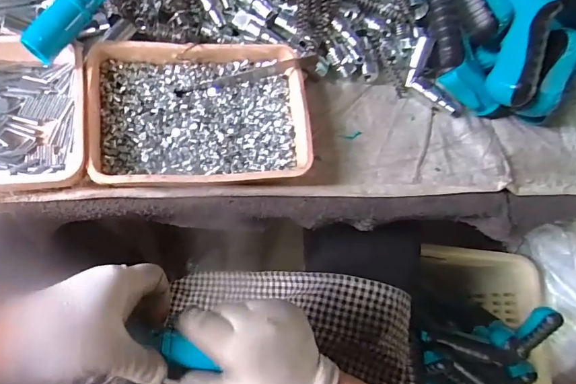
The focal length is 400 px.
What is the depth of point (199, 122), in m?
0.356
